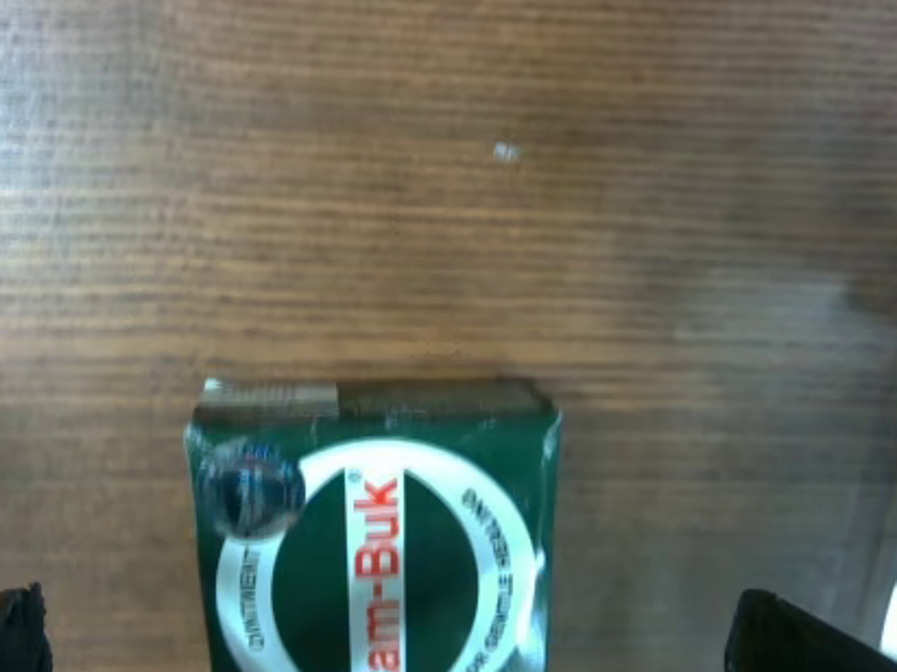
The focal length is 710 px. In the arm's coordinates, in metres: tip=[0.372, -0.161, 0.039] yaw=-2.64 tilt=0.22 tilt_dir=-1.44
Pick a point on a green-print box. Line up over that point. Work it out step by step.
Green-print box: pixel (374, 483)
Going straight down, the gripper lands at: (375, 534)
Error right in the image: about -0.001 m
Error up in the image: about 0.009 m
Image right, in the arm's axes = (cos(yaw), sin(yaw)) = (cos(-2.64), sin(-2.64)) = (-0.877, -0.481)
Image up, in the arm's axes = (-sin(yaw), cos(yaw)) = (0.481, -0.877)
Move = error right * image right + error up * image up = -0.001 * (-0.877, -0.481) + 0.009 * (0.481, -0.877) = (0.005, -0.007) m
Target = tip + move = (0.372, -0.161) + (0.005, -0.007) = (0.377, -0.168) m
Length of the move = sqrt(0.005^2 + (-0.007)^2) = 0.009 m
Already lined up (within 0.02 m)? 0.009 < 0.02, so yes
